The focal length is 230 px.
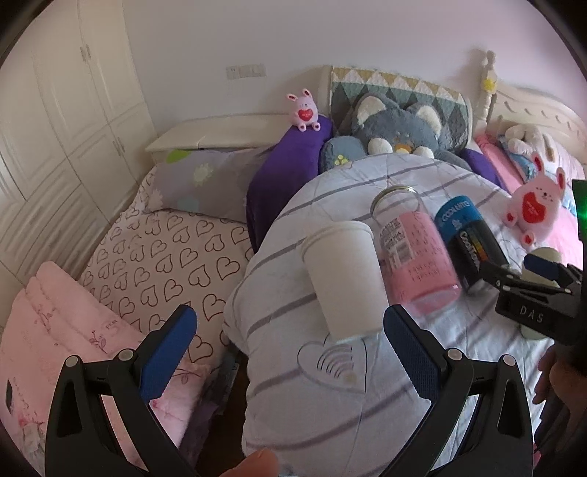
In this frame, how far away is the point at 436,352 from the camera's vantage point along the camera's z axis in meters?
0.065

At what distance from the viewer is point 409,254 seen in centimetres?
18.1

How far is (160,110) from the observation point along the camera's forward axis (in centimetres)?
133.9

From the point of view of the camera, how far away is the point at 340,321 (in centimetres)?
16.3

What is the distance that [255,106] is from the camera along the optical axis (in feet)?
3.935

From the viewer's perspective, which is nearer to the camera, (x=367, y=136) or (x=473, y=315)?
(x=473, y=315)

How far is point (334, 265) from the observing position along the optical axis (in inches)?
7.01

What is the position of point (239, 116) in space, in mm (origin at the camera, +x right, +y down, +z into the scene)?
(-310, -792, 1249)

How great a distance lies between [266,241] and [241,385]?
2.557ft

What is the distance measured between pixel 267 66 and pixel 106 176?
51.99 inches

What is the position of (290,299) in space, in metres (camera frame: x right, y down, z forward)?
(0.002, 0.058, 0.223)

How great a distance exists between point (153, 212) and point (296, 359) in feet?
3.677

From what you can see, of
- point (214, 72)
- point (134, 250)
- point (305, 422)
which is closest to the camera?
point (305, 422)

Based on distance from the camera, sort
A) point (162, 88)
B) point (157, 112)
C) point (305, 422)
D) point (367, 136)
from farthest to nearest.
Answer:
point (157, 112) > point (162, 88) > point (367, 136) > point (305, 422)

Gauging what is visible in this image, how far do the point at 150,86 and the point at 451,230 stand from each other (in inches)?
77.12

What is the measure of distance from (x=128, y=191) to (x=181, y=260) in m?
1.166

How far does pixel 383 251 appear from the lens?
0.726 ft

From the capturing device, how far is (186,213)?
3.196 feet

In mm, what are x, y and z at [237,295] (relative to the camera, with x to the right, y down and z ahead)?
(-61, 65, 262)

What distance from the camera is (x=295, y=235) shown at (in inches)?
10.90

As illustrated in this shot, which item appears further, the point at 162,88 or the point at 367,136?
the point at 162,88

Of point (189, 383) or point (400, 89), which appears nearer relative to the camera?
point (189, 383)

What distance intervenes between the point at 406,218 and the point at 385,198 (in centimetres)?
4.2
